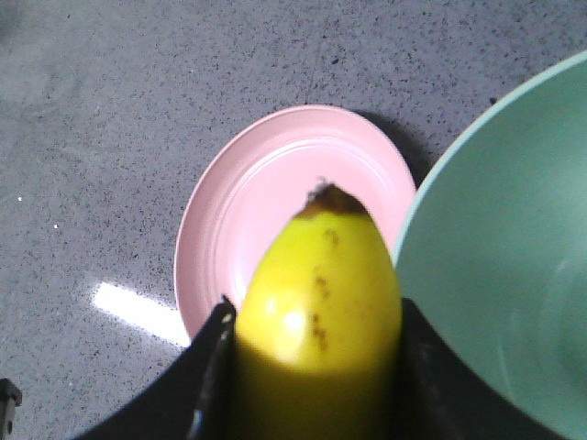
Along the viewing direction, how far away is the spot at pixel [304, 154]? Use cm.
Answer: The camera is 32.2 centimeters from the spot at pixel [304, 154].
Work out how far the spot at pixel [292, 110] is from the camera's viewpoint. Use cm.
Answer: It's about 31.2 centimeters away.
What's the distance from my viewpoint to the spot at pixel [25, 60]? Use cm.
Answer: 66.3 centimeters or so.
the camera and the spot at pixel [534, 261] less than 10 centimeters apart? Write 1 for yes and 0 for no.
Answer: 0
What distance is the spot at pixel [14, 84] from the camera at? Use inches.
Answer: Its depth is about 26.0 inches.
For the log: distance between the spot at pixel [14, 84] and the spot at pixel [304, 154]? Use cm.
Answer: Best guess: 55.5 centimeters.
